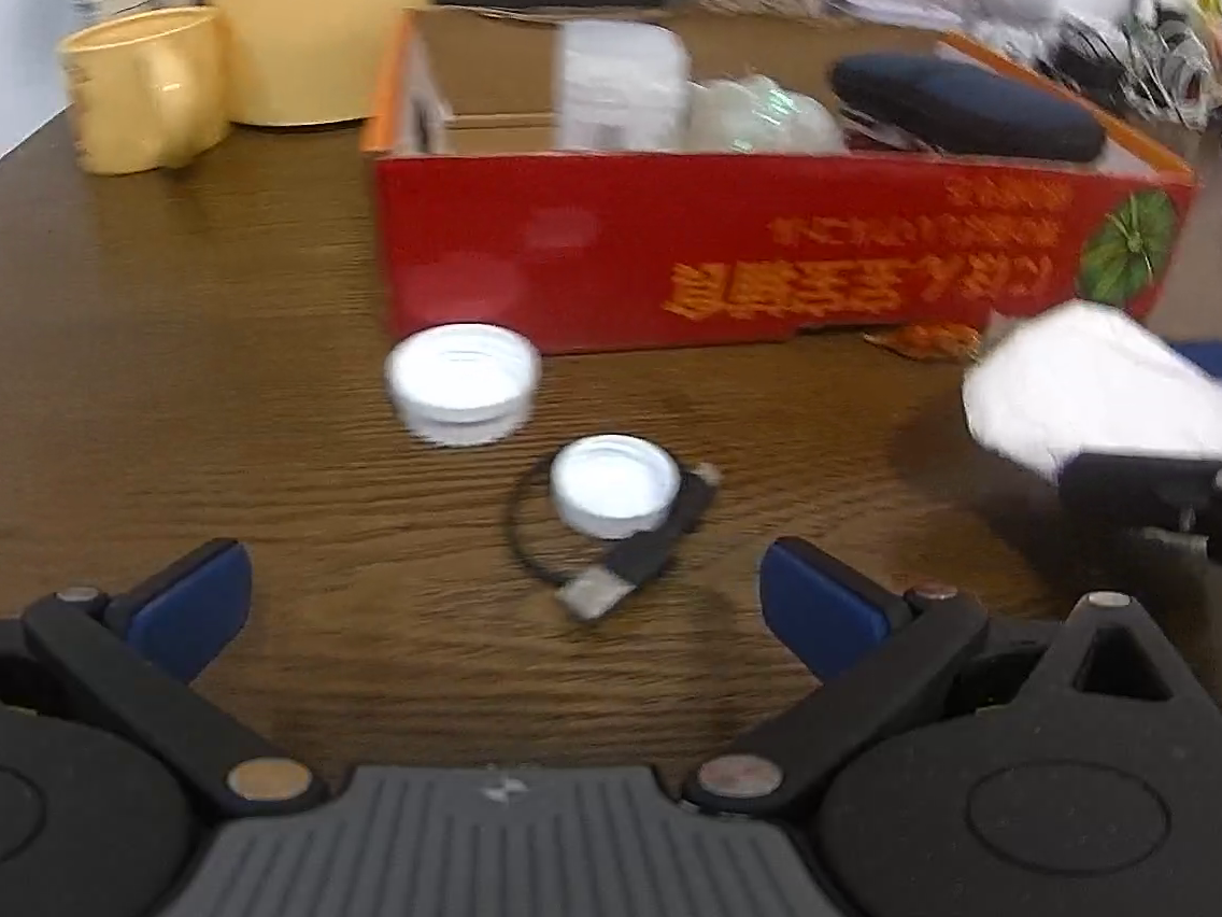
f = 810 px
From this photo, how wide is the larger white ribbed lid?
4.2 cm
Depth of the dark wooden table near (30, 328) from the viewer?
28.1 cm
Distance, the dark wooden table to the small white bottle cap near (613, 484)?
23.7 cm
